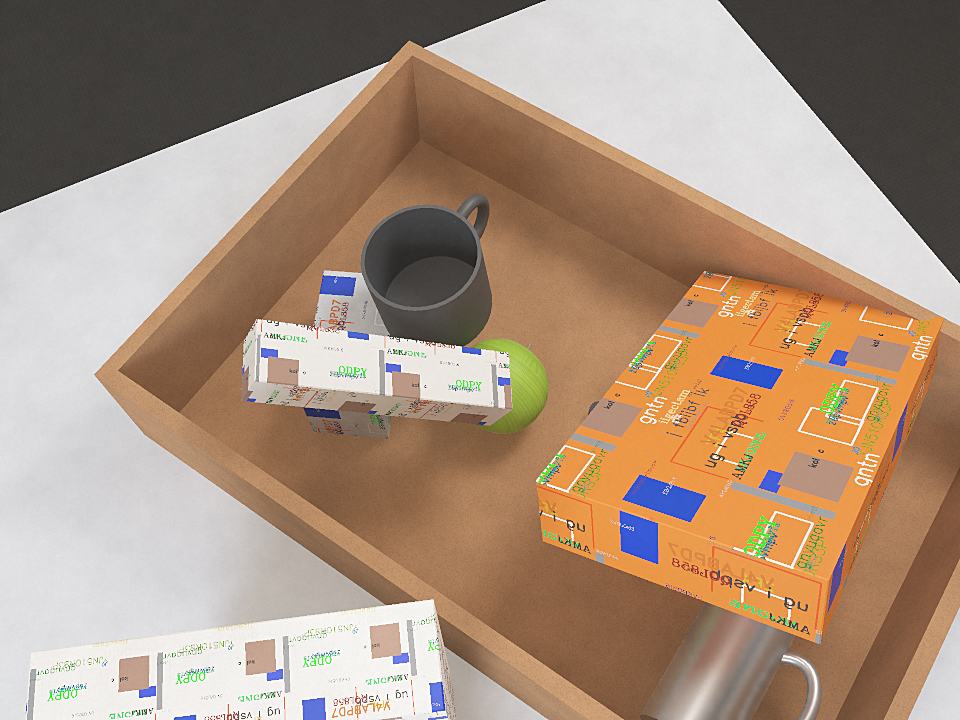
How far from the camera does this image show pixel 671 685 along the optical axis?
27.18 inches

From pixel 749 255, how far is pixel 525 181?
22.7 centimetres

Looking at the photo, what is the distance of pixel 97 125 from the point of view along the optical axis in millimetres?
1997

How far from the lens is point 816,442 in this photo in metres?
0.649

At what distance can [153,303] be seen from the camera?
896 millimetres

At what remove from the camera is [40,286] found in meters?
0.905

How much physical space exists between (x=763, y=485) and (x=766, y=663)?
153 mm

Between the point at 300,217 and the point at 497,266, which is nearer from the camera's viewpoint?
the point at 300,217

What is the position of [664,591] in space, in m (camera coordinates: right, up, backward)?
(0.146, -0.183, -0.774)

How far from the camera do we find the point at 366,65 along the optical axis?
6.769ft

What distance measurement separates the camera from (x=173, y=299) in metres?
0.760

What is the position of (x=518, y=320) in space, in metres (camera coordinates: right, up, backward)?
(0.035, 0.036, -0.882)

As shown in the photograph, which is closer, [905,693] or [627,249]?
[905,693]

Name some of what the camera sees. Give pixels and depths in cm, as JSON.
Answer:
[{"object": "mug", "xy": [430, 272], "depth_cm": 81.1}]

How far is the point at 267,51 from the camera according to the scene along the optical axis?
208.2cm

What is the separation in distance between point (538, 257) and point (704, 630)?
1.221 ft

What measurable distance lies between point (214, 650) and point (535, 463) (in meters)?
0.393

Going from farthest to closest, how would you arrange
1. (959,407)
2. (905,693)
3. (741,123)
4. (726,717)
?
1. (741,123)
2. (959,407)
3. (726,717)
4. (905,693)
